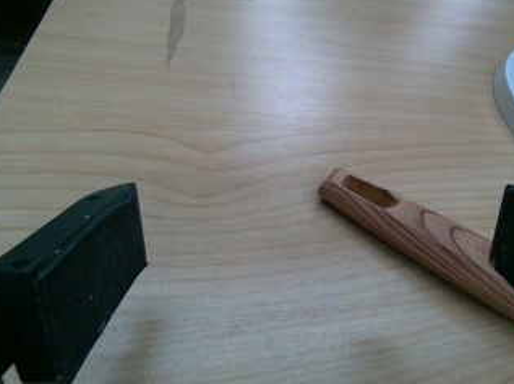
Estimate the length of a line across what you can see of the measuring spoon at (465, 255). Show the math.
Actual size ≈ 2.0 cm
Edges: (450, 281), (478, 235)
Size in the image = √((478 - 450)² + (281 - 235)²) = 54 px
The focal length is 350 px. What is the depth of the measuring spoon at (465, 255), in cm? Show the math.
Depth = focal length × actual size / size in the image = 350 × 2.0 / 54 = 13.0 cm
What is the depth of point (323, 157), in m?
0.168
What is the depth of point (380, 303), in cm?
12.5
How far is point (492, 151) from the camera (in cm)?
19.3
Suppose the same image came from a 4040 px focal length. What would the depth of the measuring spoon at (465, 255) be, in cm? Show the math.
Depth = focal length × actual size / size in the image = 4040 × 2.0 / 54 = 149.6 cm
